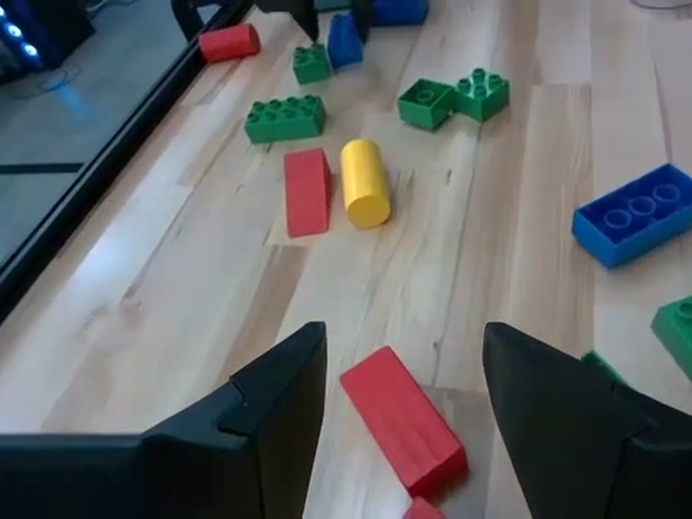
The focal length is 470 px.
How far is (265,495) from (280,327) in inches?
8.99

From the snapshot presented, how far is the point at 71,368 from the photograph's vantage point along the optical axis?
31.5 cm

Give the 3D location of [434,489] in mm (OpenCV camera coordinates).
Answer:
(39, 101, 201)

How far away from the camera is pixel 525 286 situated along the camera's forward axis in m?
0.260

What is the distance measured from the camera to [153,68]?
2.764 m

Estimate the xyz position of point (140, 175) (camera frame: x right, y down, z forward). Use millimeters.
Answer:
(-188, -77, 437)

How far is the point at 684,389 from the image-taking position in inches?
8.09

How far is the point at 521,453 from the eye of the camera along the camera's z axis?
0.085 metres

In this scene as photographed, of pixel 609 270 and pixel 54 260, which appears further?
pixel 54 260

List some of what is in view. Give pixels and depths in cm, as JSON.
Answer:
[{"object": "yellow cylinder", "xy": [362, 182], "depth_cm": 30.8}, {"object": "red block", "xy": [402, 418], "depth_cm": 20.3}]

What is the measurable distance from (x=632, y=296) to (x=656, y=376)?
4.5cm

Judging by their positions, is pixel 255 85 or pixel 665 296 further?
pixel 255 85

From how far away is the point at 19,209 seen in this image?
217.1cm

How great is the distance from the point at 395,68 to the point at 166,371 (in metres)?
0.325

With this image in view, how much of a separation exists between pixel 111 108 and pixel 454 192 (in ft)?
8.985

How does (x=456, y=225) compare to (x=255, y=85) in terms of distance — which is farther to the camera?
(x=255, y=85)

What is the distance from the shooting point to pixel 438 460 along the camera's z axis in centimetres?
18.8

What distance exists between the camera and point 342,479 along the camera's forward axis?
224 mm
